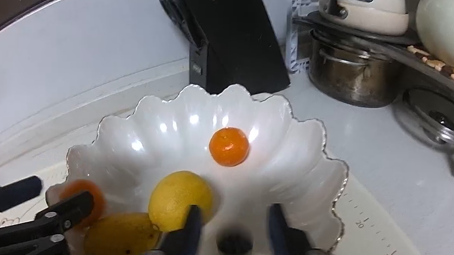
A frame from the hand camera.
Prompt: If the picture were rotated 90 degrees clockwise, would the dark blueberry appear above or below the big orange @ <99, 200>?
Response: Below

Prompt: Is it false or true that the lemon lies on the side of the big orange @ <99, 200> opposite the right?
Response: False

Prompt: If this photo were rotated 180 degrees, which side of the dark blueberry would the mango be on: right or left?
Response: Right

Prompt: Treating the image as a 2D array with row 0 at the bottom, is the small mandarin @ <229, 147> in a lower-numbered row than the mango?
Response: No

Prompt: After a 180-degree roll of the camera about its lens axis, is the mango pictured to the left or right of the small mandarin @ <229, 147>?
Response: Right

